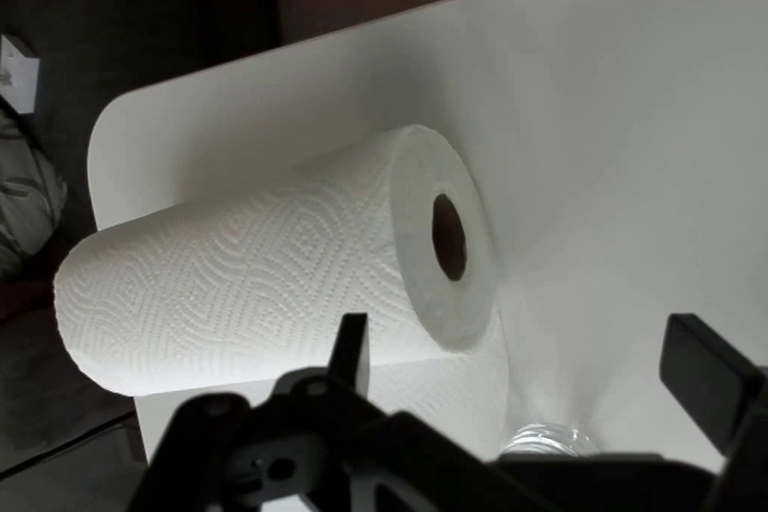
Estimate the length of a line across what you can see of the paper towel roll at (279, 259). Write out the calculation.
Real size ≈ 29.7 cm
Opposite edges: (55, 280), (488, 241)
Size in the image = sqrt((488 - 55)^2 + (280 - 241)^2) = 435 px
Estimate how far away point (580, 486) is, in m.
0.090
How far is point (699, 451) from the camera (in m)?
0.314
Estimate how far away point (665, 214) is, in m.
0.299
